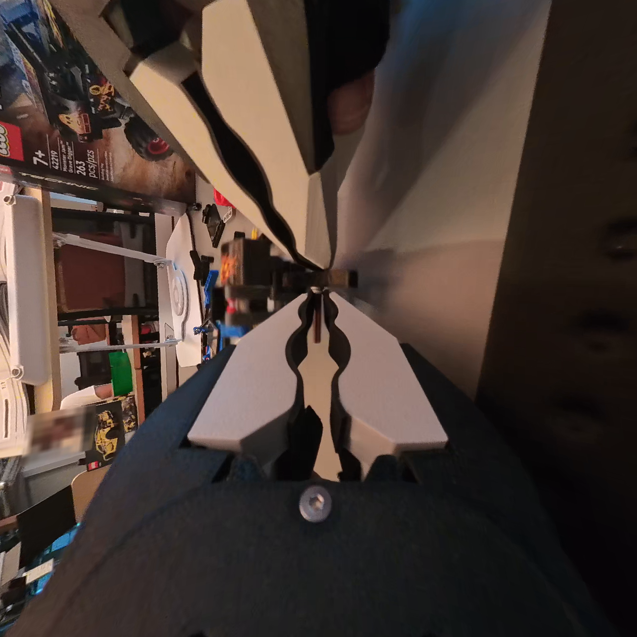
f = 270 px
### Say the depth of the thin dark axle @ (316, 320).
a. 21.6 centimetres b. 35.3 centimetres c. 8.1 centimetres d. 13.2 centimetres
d.

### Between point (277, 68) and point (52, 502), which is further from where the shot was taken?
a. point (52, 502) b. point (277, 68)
a.

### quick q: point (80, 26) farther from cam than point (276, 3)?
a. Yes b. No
a.

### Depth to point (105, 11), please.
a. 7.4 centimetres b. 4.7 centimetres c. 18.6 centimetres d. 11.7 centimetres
a.

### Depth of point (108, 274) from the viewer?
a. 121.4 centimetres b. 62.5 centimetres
a.

